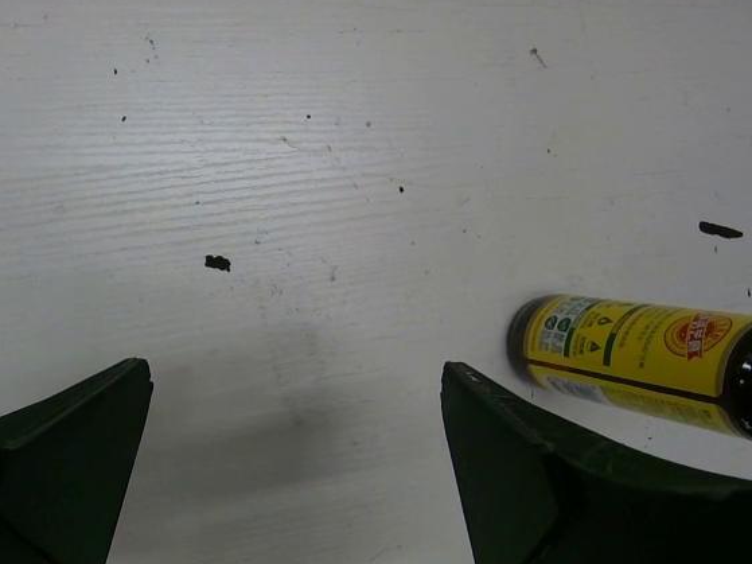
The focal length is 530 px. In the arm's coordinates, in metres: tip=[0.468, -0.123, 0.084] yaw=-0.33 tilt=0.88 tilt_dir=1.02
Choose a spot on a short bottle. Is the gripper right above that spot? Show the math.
Short bottle: at (673, 362)
Where the gripper would land: (254, 348)
Offset right in the picture ≈ 0.120 m
Offset up in the picture ≈ 0.001 m
Picture right, in the arm's axes = (cos(yaw), sin(yaw)) = (cos(-0.33), sin(-0.33)) = (0.946, -0.324)
Picture up, in the arm's axes = (-sin(yaw), cos(yaw)) = (0.324, 0.946)
Move = offset right * picture right + offset up * picture up = 0.120 * (0.946, -0.324) + 0.001 * (0.324, 0.946) = (0.114, -0.038) m
Target = tip + move = (0.468, -0.123) + (0.114, -0.038) = (0.582, -0.161) m
Distance to move = sqrt(0.114^2 + (-0.038)^2) = 0.120 m
Lined up (within 0.02 m)? 0.120 >= 0.02, so no
